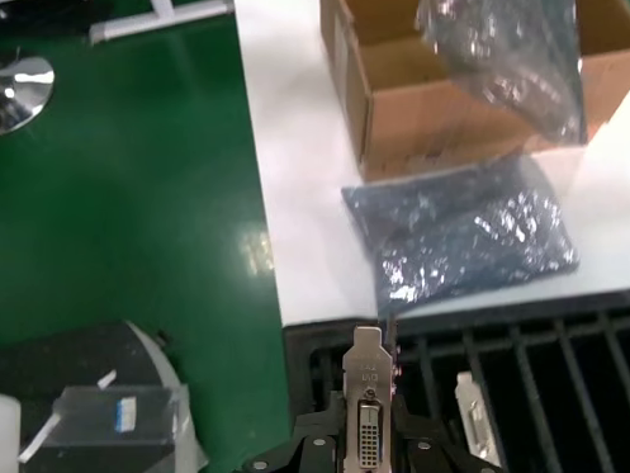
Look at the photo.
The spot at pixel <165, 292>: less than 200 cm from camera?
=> Yes
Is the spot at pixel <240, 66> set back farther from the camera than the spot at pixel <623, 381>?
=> Yes
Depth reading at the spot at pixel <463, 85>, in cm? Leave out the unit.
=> 36
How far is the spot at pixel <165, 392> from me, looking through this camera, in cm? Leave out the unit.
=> 95
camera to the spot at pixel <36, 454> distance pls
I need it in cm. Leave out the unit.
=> 91
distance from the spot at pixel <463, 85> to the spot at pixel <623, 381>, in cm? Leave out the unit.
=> 27
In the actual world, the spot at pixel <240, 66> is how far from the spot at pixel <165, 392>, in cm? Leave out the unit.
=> 111
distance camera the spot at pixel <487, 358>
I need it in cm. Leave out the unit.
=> 41
